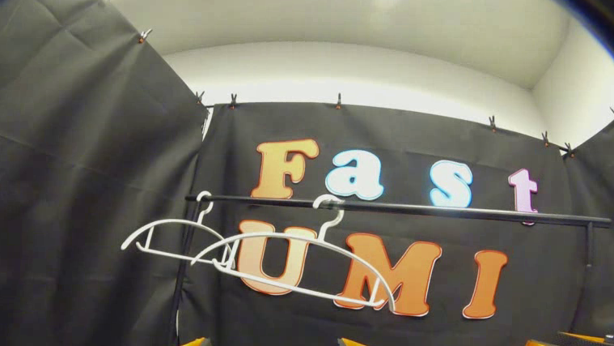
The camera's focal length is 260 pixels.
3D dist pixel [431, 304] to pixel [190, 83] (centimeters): 284
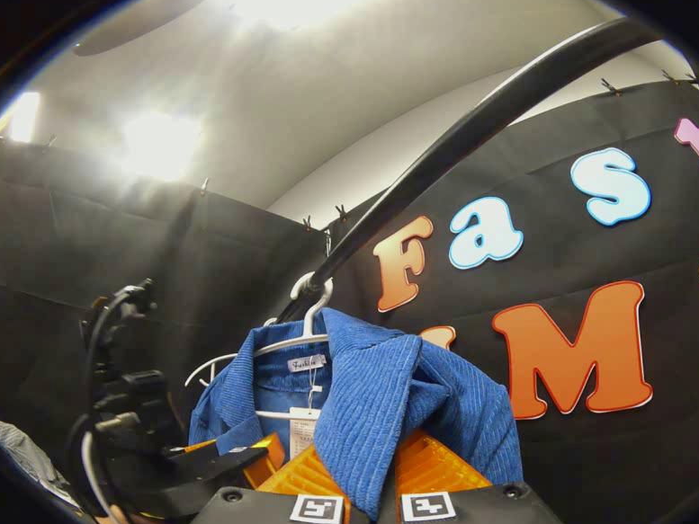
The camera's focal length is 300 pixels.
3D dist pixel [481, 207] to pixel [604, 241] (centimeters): 38
